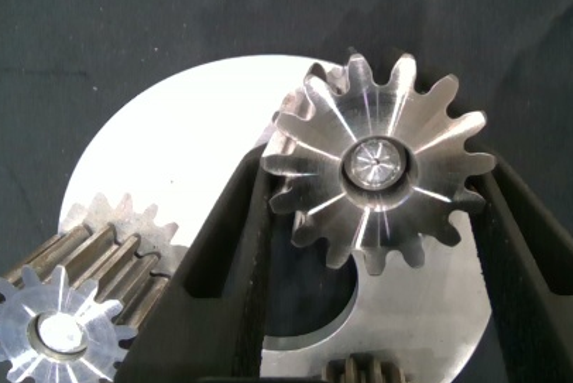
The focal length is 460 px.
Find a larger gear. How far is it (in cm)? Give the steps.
Location: (377, 166)
Edge pixels: (357, 54), (396, 250)
Apparent span = sqrt((396 - 357)^2 + (250 - 54)^2) = 200 px
Real span ≈ 4.4 cm
Depth = focal length * real span / apparent span = 460 * 4.4 / 200 = 10.1 cm
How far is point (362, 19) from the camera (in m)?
0.125
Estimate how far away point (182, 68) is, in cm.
13.0
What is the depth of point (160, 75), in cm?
13.1
